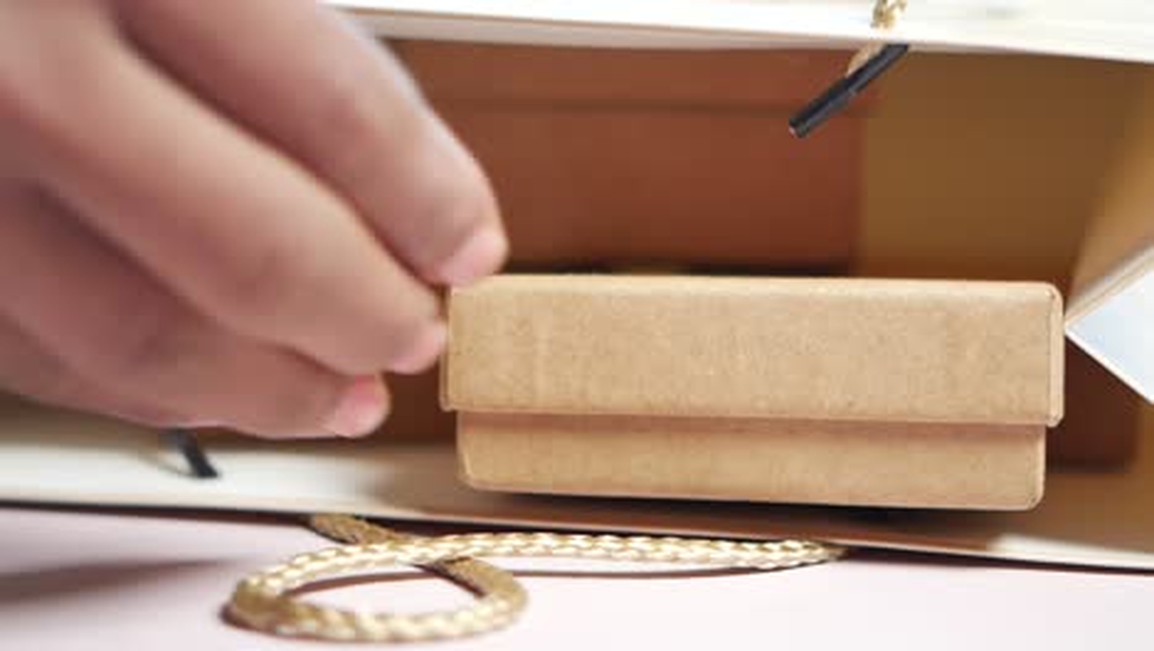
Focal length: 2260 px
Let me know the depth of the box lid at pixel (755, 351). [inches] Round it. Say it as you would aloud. Thirteen inches.
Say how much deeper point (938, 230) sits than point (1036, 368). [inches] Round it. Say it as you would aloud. Three inches.
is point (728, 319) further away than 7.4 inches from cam Yep.
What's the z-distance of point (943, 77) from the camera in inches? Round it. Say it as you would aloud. Sixteen inches.
